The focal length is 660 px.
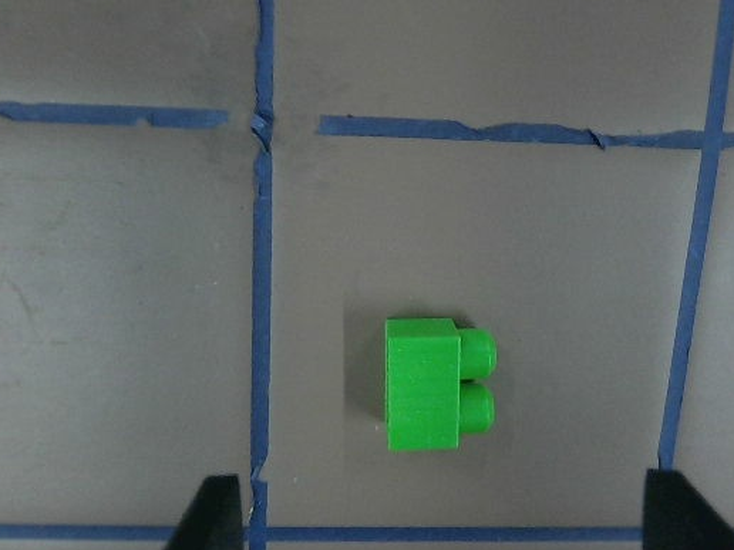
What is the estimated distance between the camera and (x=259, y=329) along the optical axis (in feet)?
1.210

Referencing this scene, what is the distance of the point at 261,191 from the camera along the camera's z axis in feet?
1.147

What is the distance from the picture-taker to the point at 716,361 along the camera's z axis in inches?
14.92

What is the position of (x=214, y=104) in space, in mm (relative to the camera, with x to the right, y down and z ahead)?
(-78, -87, 338)

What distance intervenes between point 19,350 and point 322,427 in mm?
171

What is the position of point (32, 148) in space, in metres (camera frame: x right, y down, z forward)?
(-0.172, -0.065, 0.342)

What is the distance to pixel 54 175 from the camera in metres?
0.346

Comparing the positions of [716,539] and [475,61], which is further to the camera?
[475,61]

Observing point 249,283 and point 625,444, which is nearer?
point 249,283

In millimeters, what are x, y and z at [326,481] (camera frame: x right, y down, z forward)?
(-24, 121, 393)

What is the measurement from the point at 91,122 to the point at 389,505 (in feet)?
0.886

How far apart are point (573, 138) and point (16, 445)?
35.3cm

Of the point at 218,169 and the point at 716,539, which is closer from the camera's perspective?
the point at 716,539

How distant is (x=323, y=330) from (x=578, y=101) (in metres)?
0.184

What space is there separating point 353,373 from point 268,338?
2.03 inches

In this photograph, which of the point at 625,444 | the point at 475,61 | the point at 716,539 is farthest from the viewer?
the point at 625,444

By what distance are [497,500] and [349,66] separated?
26.5cm

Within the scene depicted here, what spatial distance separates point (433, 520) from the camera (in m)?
0.401

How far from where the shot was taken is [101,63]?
13.08 inches

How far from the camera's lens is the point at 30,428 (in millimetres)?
382

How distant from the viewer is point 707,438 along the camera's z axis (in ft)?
1.285

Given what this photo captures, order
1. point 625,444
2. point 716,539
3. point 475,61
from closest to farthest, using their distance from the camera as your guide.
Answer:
point 716,539 < point 475,61 < point 625,444

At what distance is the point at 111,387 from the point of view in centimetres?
37.6
